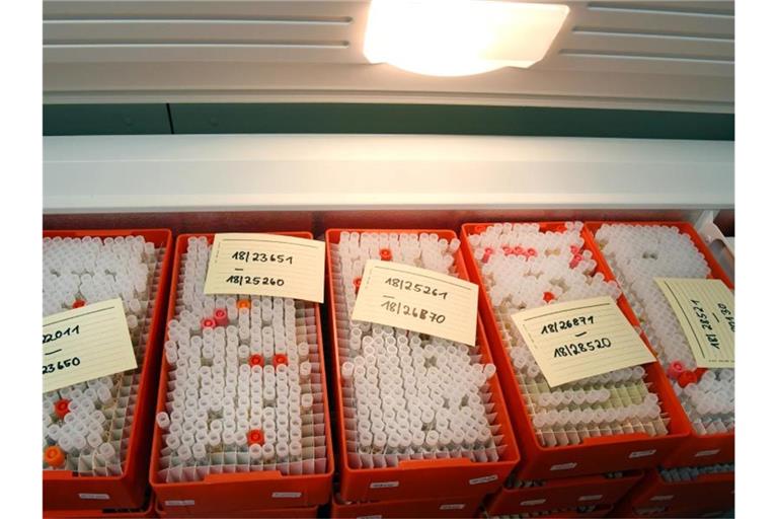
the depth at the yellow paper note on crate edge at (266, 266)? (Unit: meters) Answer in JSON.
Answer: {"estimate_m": 1.127}
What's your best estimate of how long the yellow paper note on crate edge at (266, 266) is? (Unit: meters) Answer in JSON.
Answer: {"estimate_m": 0.144}
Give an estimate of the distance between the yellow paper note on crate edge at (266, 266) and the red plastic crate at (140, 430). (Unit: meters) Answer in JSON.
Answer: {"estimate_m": 0.254}
